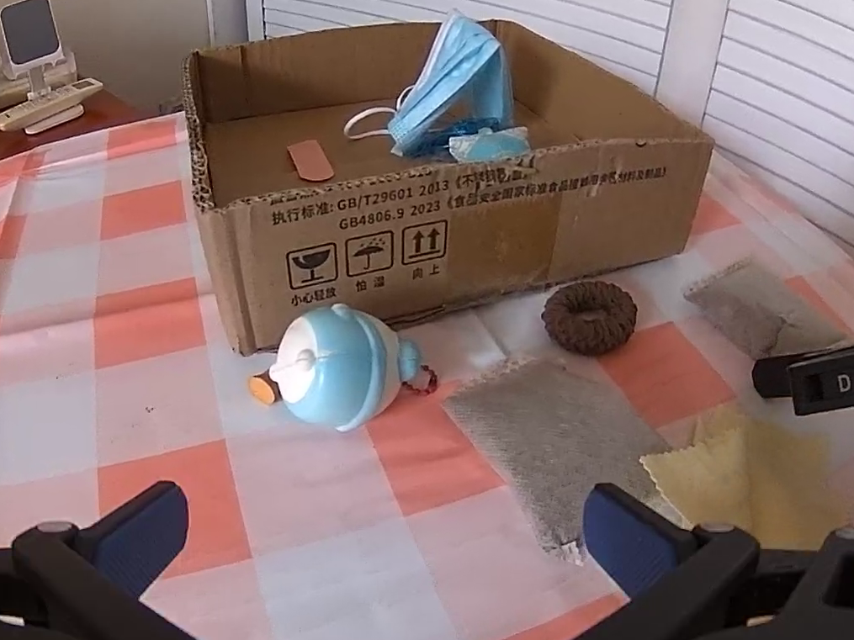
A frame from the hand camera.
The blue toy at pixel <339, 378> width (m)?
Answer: Looks like 0.047 m.
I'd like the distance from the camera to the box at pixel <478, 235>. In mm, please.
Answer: Estimated at 271 mm.
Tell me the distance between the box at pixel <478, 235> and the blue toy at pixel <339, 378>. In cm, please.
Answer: Roughly 9.6 cm in a straight line.
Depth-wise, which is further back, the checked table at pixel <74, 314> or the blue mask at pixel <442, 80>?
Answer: The blue mask lies farther out.
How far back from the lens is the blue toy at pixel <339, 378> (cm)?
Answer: Depth: 22.2 cm.
